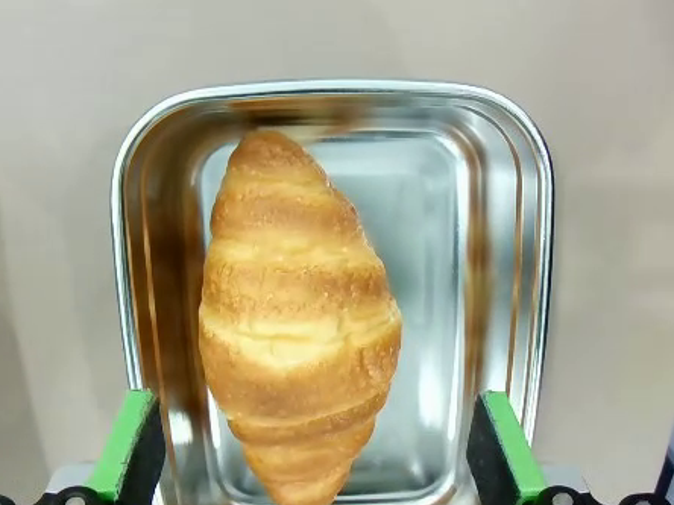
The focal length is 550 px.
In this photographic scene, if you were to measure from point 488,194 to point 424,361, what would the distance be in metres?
0.073

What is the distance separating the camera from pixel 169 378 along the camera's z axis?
18.0cm

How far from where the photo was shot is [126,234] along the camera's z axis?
151mm

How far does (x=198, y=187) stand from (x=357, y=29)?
8.4cm

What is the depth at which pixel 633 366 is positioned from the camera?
0.224 metres

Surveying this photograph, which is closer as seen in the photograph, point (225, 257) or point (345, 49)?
point (225, 257)

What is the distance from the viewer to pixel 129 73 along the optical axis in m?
0.192

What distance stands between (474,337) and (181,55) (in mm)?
154

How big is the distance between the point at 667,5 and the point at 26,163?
281 mm

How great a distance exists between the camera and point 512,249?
0.579ft

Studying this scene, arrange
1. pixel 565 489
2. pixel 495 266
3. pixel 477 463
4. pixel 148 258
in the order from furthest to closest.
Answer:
pixel 495 266 > pixel 148 258 > pixel 477 463 > pixel 565 489

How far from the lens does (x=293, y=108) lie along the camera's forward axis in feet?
0.528

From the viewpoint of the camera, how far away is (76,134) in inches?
7.71

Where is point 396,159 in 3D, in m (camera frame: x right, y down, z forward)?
(0.022, -0.034, 0.200)

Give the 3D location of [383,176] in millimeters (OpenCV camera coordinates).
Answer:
(17, -28, 203)

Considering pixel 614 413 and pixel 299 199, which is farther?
pixel 614 413

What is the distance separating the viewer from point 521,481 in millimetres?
99

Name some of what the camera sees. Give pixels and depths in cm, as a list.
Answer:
- steel tray [510, 179]: 17.0 cm
- croissant [296, 314]: 16.1 cm
